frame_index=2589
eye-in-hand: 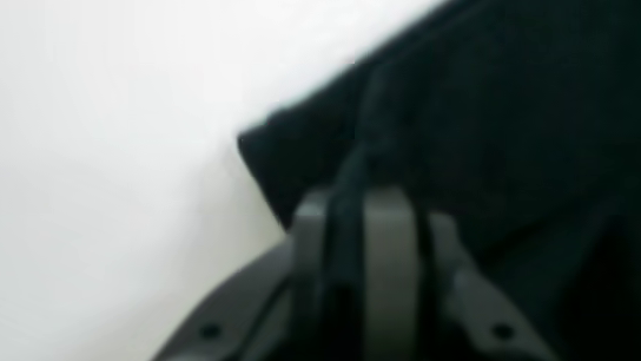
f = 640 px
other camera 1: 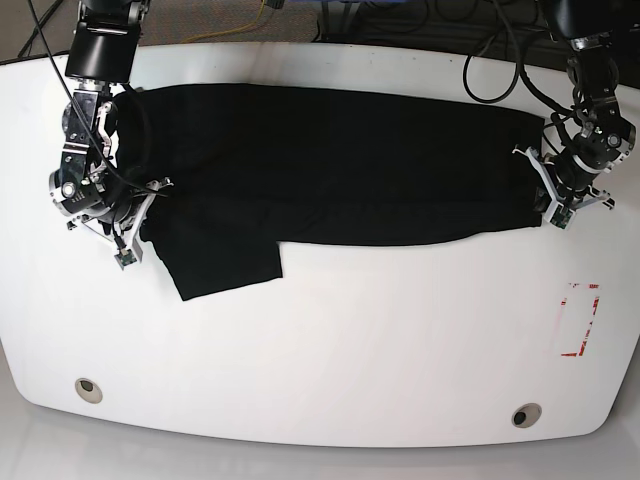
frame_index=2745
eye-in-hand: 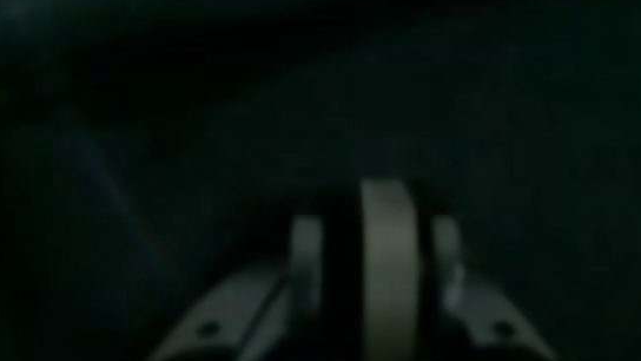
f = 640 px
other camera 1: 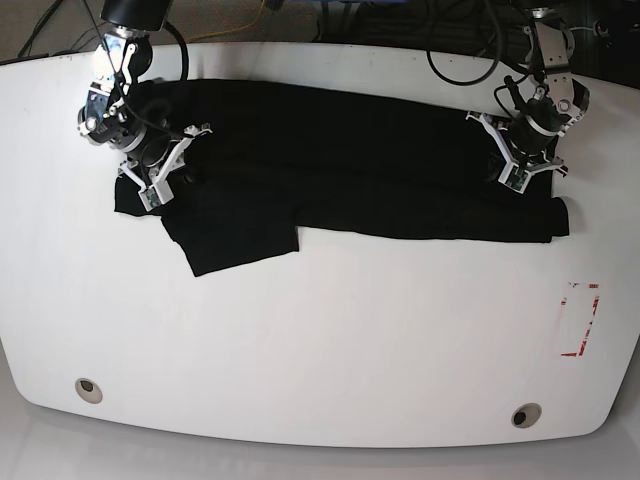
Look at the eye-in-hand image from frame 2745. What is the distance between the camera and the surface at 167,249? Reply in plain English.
Roughly 13.4cm.
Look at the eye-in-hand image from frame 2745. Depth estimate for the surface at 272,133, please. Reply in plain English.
Depth: 13.8cm.
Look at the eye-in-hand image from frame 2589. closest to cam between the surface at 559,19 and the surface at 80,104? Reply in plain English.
The surface at 559,19 is closest.
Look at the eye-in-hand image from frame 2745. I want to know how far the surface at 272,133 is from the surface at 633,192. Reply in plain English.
Just about 7.8cm.
